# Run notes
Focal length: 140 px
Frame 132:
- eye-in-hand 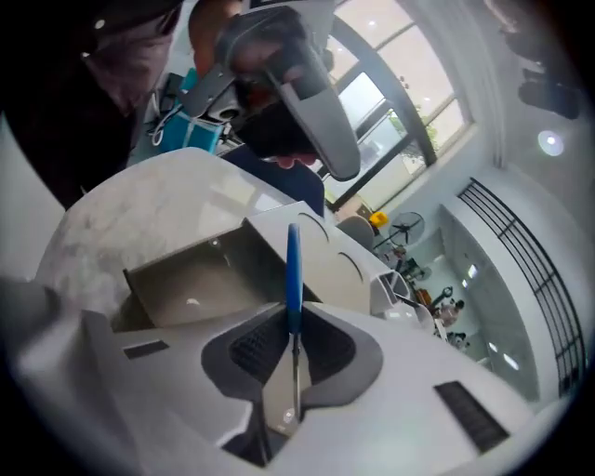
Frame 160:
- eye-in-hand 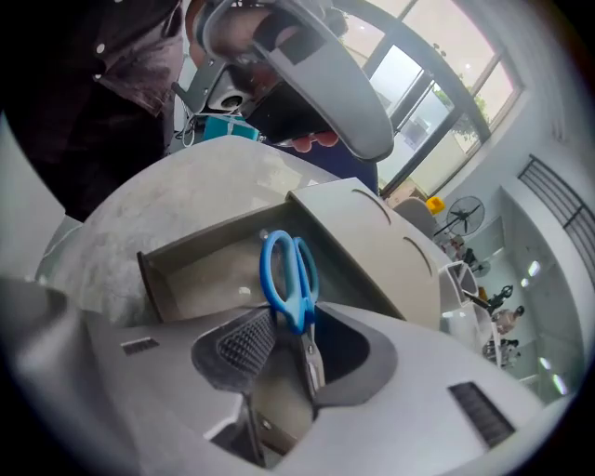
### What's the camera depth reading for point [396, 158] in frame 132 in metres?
2.42 m

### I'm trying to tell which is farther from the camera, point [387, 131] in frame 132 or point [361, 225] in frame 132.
point [387, 131] in frame 132

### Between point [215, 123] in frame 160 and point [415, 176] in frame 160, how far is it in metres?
3.78 m

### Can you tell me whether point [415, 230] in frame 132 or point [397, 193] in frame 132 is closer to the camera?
point [415, 230] in frame 132

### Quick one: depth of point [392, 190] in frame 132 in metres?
2.96 m

